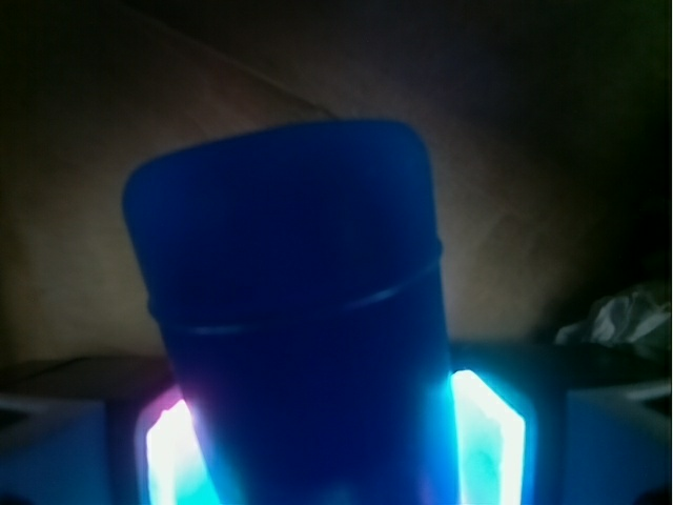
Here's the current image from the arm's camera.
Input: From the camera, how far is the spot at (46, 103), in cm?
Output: Approximately 6.7 cm.
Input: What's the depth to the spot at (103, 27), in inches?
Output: Looks like 2.5 in.
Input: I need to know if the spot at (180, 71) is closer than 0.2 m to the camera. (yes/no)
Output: Yes.
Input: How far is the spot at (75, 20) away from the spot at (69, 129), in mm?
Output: It comes to 22 mm.
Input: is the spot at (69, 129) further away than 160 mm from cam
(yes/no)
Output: No.
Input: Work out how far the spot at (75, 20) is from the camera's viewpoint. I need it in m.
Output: The camera is 0.063 m from the spot at (75, 20).
